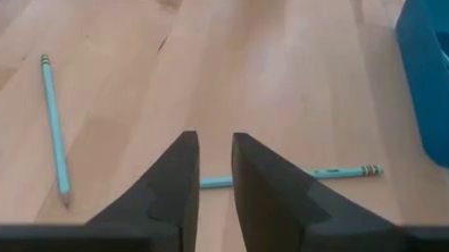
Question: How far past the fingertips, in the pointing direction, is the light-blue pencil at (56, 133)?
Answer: 0.194 m

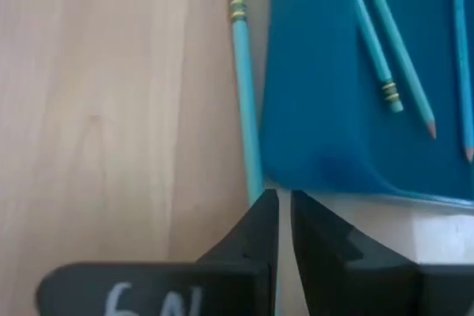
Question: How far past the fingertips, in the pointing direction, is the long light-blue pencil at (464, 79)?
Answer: 0.115 m

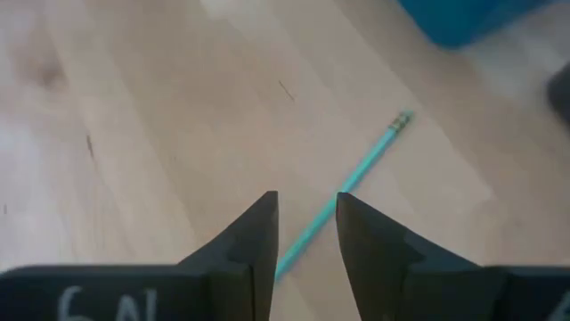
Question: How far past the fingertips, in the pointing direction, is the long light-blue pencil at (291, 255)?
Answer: 0.062 m

